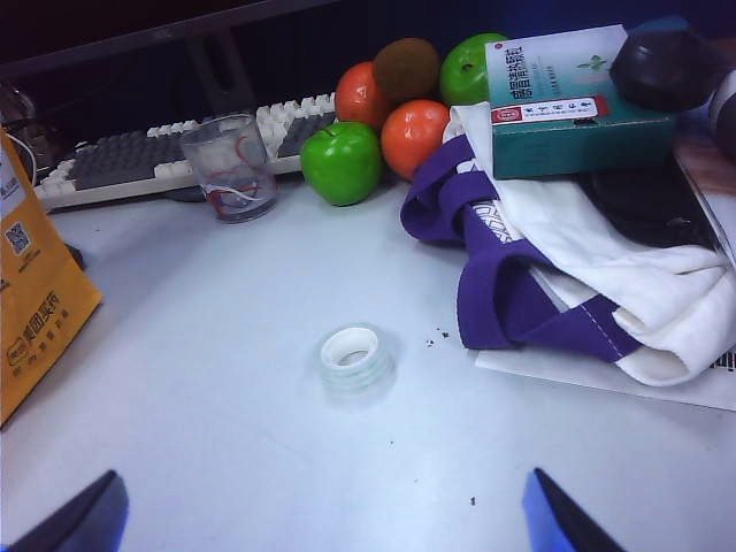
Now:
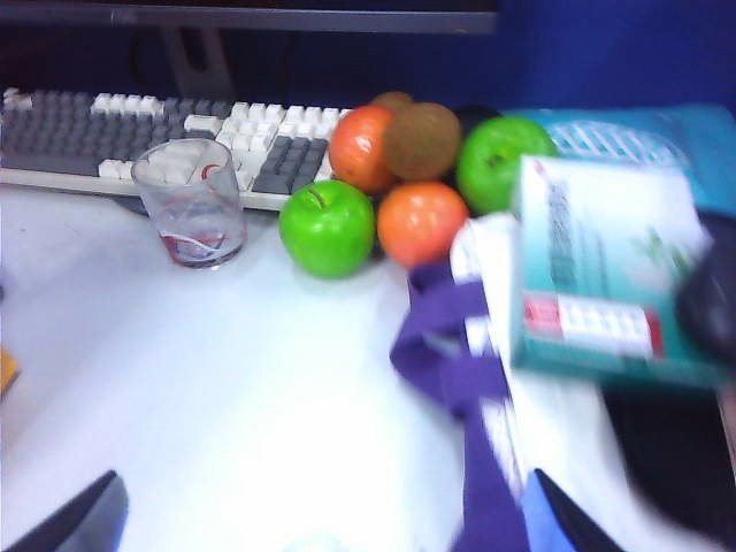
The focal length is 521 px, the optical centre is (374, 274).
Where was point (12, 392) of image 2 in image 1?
[97, 314]
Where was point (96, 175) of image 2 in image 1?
[152, 177]
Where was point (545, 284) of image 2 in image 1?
[508, 102]
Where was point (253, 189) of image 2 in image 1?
[279, 155]
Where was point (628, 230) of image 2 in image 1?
[575, 60]
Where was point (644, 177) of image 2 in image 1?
[587, 32]
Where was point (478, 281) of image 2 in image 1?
[462, 134]
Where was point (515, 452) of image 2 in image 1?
[506, 226]
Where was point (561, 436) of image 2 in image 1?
[545, 213]
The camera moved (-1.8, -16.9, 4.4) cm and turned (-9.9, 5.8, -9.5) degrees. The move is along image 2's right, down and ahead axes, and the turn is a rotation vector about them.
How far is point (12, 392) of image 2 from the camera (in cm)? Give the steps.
Match in image 1: (97, 314)
Lens distortion: small
With the camera's turn undone = (97, 314) rotated by (9.9, -5.8, 9.5) degrees = (27, 169)
Disparity in y = 169 − 392 = -223 px
Pixels from centre = 169 − 274 = -105 px
Depth = (focal length × move down − pixels from centre × move ahead) / disparity = (521 × (-16.9) − (-105) × 4.4) / (-223) = (-8804.9 − (-462)) / (-223) = -8342.9 / (-223) = 37.4 cm
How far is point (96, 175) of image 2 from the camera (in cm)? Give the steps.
Match in image 1: (152, 177)
Lens distortion: small
With the camera's turn undone = (152, 177) rotated by (9.9, -5.8, 9.5) degrees = (101, 28)
Disparity in y = 28 − 175 = -147 px
Pixels from centre = 28 − 274 = -246 px
Depth = (focal length × move down − pixels from centre × move ahead) / disparity = (521 × (-16.9) − (-246) × 4.4) / (-147) = (-8804.9 − (-1082.4)) / (-147) = -7722.5 / (-147) = 52.5 cm
